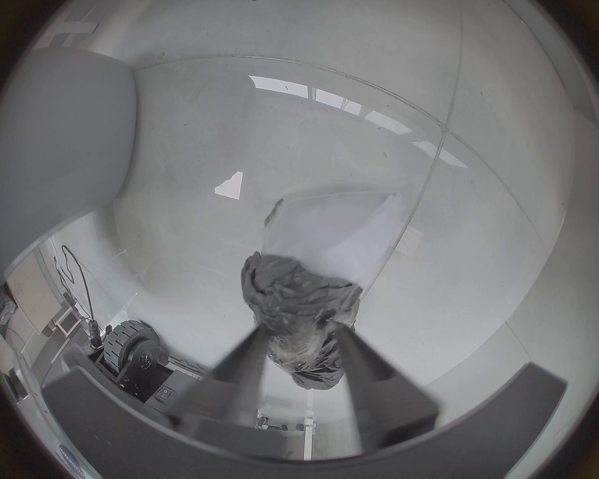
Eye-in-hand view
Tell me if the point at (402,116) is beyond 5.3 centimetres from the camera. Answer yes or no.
Yes

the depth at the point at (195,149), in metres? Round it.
It's about 0.11 metres away.

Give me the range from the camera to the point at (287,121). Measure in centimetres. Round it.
Estimated at 10 centimetres.

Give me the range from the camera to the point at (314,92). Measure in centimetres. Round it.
About 9 centimetres from the camera.

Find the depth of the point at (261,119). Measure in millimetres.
I'd say 102 millimetres.

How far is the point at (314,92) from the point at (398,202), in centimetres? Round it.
My estimate is 11 centimetres.

